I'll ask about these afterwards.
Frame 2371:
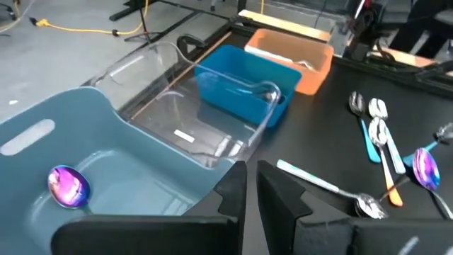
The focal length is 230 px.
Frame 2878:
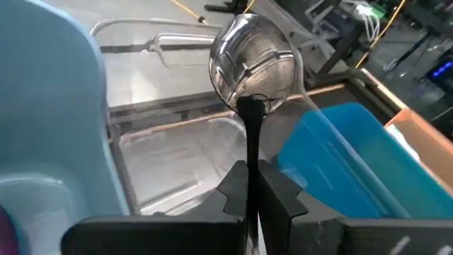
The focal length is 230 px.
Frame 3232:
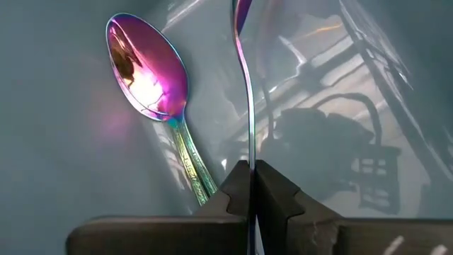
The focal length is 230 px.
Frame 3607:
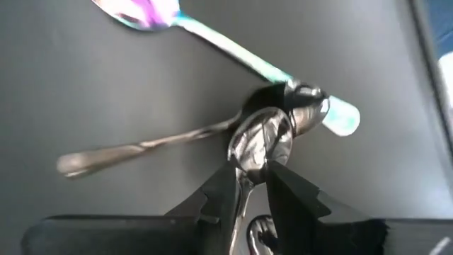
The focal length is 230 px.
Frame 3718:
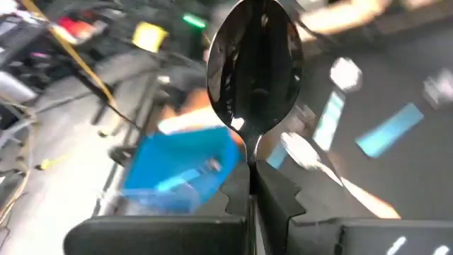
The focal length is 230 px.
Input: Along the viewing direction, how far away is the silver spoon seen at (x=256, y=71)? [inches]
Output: 4 inches
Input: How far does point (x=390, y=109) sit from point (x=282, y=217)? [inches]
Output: 14 inches
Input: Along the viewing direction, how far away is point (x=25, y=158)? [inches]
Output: 111 inches
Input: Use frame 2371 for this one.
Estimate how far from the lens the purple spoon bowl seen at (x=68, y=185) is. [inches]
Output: 12 inches
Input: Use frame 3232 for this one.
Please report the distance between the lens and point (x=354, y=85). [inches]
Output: 7 inches
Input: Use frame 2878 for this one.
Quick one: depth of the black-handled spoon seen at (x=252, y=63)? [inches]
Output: 4 inches
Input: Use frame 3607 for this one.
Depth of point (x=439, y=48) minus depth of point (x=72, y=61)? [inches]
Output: 1 inch
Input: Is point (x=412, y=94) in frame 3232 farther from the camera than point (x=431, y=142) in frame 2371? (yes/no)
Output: No
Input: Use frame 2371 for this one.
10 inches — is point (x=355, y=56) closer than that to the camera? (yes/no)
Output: No
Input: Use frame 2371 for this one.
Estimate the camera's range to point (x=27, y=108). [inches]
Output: 11 inches
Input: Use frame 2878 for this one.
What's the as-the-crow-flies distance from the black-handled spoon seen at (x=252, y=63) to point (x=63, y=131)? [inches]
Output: 5 inches
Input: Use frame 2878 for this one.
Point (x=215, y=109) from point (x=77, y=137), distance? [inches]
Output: 6 inches
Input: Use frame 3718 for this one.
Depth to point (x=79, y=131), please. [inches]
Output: 104 inches
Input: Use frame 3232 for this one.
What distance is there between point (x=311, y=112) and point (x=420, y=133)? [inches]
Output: 4 inches
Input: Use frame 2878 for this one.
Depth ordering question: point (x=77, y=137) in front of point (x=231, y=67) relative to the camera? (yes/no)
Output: No
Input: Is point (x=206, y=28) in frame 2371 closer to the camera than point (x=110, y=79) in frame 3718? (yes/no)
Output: Yes
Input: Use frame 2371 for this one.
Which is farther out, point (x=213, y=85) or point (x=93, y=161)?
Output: Point (x=213, y=85)
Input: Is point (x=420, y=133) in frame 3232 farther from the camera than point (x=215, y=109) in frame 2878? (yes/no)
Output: No
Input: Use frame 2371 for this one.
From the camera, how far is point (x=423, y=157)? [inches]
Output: 15 inches
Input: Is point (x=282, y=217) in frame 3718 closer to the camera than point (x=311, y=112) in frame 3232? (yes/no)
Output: Yes
